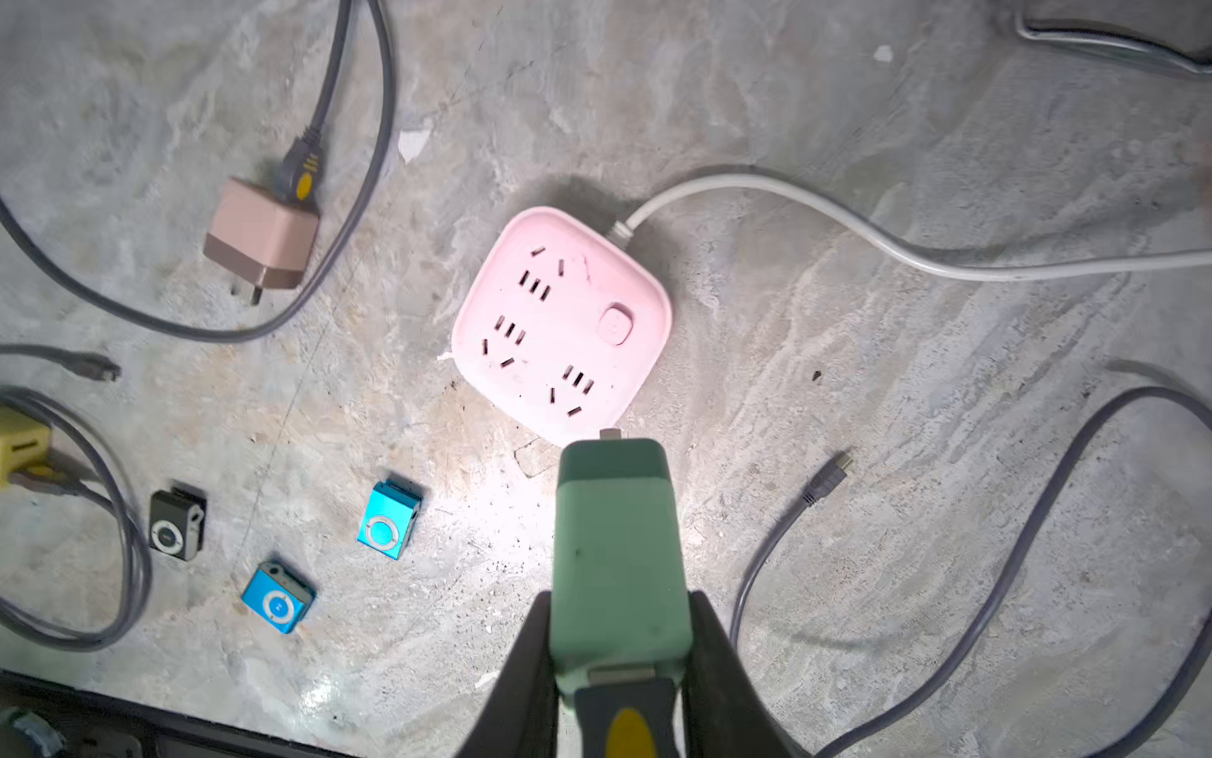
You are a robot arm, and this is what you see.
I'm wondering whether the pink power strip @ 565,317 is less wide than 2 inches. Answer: No
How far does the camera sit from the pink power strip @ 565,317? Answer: 21.7 centimeters
